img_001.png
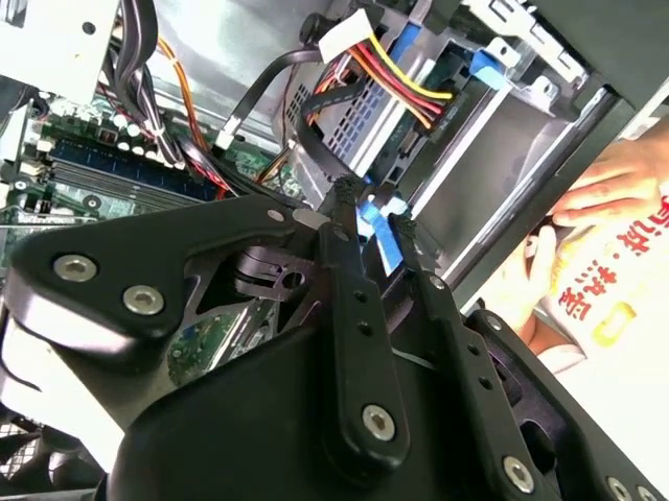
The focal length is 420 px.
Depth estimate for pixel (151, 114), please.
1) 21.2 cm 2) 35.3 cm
1)
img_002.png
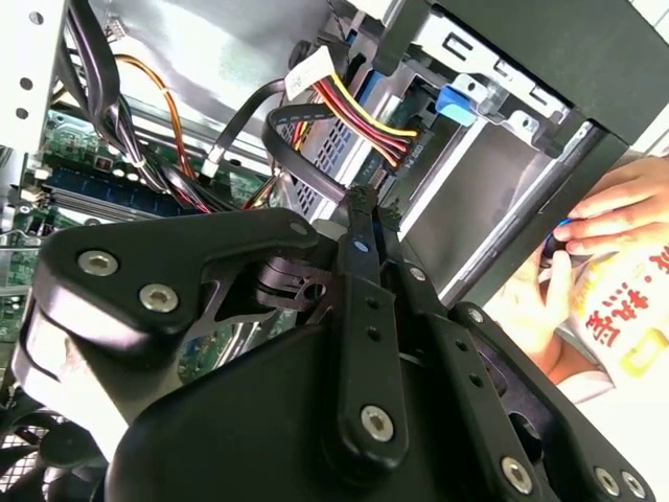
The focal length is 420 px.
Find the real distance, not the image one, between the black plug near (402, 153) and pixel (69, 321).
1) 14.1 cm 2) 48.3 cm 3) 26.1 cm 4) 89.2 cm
1)
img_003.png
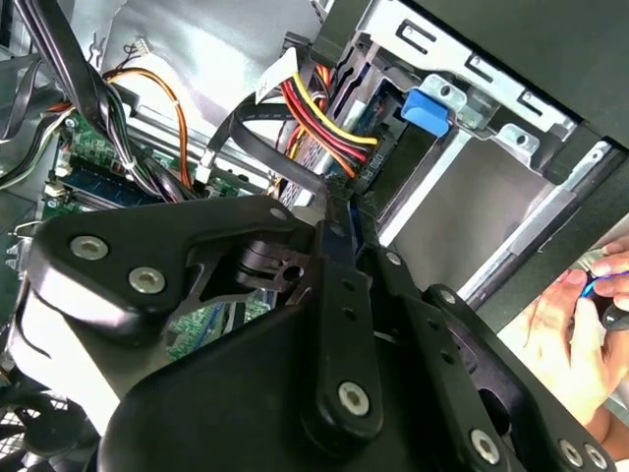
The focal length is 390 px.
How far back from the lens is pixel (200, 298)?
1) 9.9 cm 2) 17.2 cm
1)
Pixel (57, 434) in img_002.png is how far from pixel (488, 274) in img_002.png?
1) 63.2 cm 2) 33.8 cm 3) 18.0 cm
2)
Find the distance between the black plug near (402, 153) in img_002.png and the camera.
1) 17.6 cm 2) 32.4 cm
1)
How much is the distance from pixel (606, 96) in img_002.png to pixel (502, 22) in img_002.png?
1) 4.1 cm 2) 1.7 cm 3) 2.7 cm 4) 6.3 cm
4)
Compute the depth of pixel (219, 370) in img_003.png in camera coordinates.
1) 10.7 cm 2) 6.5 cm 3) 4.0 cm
2)
